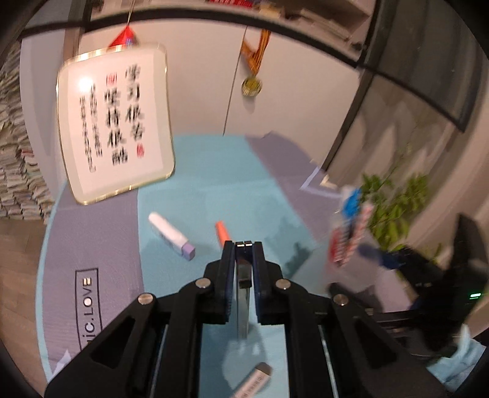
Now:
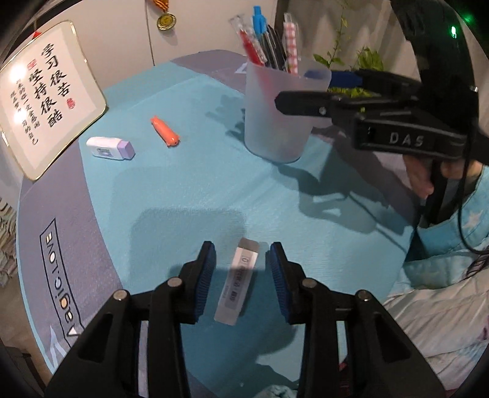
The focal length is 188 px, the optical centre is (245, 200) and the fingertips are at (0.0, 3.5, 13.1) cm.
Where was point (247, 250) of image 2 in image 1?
[263, 372]
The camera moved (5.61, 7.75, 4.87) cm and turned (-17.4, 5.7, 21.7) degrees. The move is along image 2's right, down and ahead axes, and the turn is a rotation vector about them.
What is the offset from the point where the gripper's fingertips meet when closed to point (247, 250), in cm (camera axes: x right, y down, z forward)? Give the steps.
Match in image 1: (263, 372)
Lens distortion: too large to triangulate
Depth: about 13.6 cm
Right of the camera = (x - centre x) * depth / focal length = (247 - 245) * 13.6 / 188 = 0.1 cm
Down from the camera = (y - centre y) * depth / focal length = (250 - 200) * 13.6 / 188 = 3.6 cm
Offset = (right, down, depth) - fingertips = (0.1, 3.6, 13.6) - (0.0, 3.5, 13.1) = (0.1, 0.1, 0.5) cm
Between the fingers? yes
